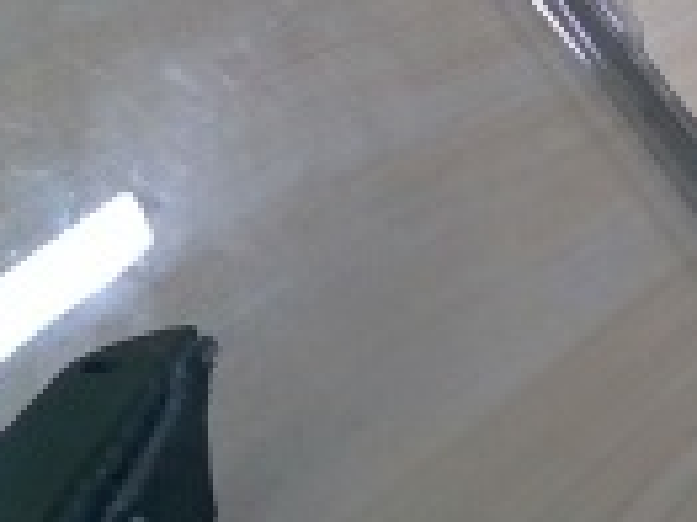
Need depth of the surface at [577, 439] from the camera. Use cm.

16.1

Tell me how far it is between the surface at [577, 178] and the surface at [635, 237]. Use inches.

0.5

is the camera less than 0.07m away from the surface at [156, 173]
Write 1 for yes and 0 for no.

0

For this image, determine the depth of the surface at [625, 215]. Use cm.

18.1

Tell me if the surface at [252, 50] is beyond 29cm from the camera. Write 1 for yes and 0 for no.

0

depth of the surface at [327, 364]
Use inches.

6.0

